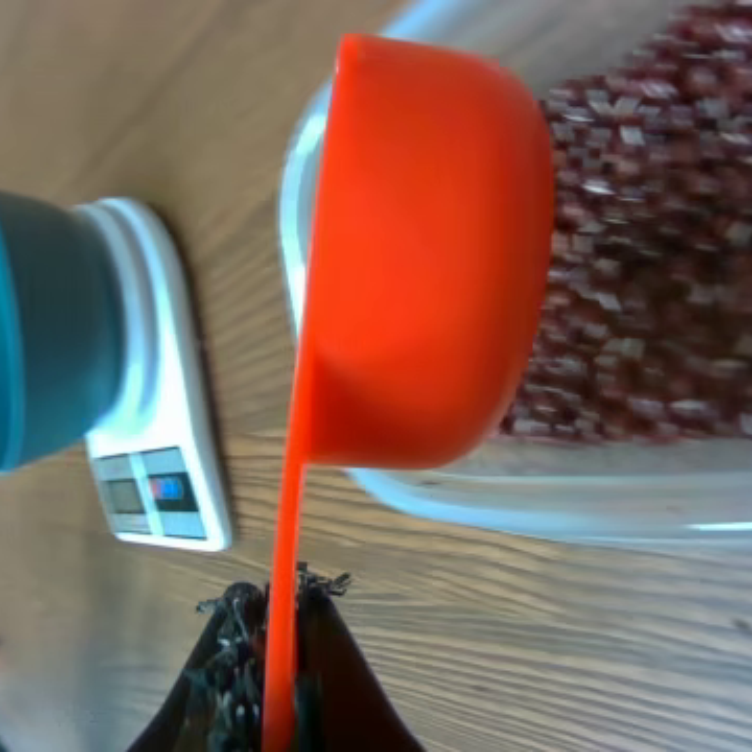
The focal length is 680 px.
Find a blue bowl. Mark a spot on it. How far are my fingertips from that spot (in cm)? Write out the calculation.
Where the fingertips would meet: pixel (291, 621), depth: about 9.5 cm
Blue bowl: pixel (28, 268), depth: about 33.0 cm
Forward = object depth - fingertip depth = 33.0 - 9.5 = 23.5 cm
Right of the fingertips: about -12.9 cm
Down from the fingertips: about -8.6 cm
Straight-line distance = sqrt(forward^2 + right^2 + down^2) = sqrt(23.5^2 + (-12.9)^2 + (-8.6)^2) = 28.2 cm
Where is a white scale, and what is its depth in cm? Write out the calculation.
Position in the image: (147, 441)
Edges: (109, 198), (169, 546)
Size in pixels = sqrt((169 - 109)^2 + (546 - 198)^2) = 353 px
True size: about 21.3 cm
Distance from the camera = focal length * true size / size in pixels = 680 * 21.3 / 353 = 41.0 cm
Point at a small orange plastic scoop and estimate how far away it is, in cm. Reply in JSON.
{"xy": [435, 178], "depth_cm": 9.2}
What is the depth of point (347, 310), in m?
0.09
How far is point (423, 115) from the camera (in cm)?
9.3
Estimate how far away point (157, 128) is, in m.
0.41
